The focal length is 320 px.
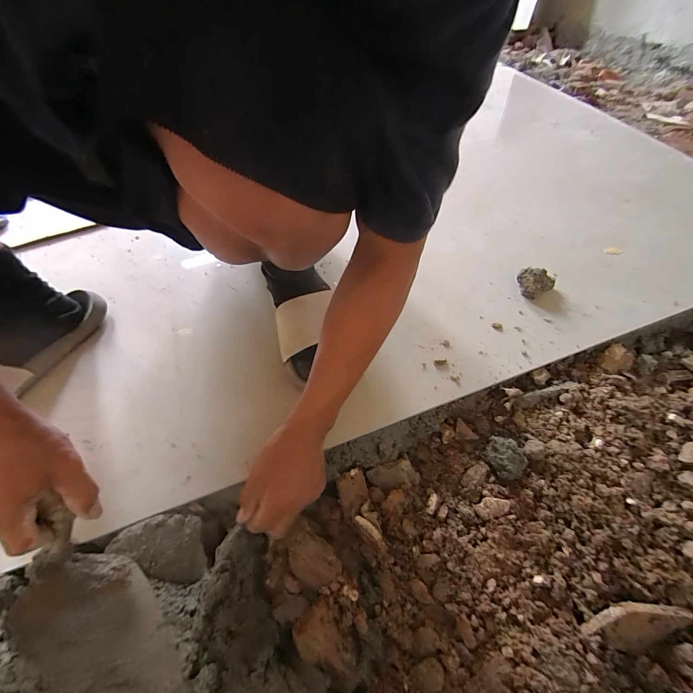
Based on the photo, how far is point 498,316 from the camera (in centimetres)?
50.3

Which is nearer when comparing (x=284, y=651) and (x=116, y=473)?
(x=284, y=651)

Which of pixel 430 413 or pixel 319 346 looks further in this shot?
pixel 430 413

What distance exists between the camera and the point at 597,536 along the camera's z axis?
34.9 cm

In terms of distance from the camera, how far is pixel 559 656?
30.3 centimetres

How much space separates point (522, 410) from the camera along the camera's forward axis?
0.44 metres

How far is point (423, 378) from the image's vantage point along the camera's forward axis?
0.45 m

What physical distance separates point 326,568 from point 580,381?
1.394 ft

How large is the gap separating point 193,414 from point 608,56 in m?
1.89

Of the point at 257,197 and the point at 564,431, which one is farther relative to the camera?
the point at 564,431

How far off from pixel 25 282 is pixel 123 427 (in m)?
0.23

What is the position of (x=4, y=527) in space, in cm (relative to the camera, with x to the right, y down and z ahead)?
(-26.4, 13.9, 24.4)

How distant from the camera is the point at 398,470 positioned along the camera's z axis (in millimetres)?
419

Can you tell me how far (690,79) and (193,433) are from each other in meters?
1.78

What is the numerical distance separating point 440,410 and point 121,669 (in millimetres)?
395

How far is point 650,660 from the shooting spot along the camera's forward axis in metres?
0.32

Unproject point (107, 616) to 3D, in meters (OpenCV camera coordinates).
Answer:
(-0.196, 0.221, 0.259)

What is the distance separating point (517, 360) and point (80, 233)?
855 mm

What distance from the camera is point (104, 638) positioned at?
24.5cm

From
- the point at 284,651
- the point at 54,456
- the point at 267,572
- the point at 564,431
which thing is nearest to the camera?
the point at 54,456

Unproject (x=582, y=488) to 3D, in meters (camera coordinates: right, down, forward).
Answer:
(0.280, 0.168, 0.375)

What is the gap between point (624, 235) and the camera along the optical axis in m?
0.57

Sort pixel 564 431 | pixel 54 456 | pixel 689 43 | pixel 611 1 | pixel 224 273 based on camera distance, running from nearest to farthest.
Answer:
pixel 54 456
pixel 564 431
pixel 224 273
pixel 689 43
pixel 611 1
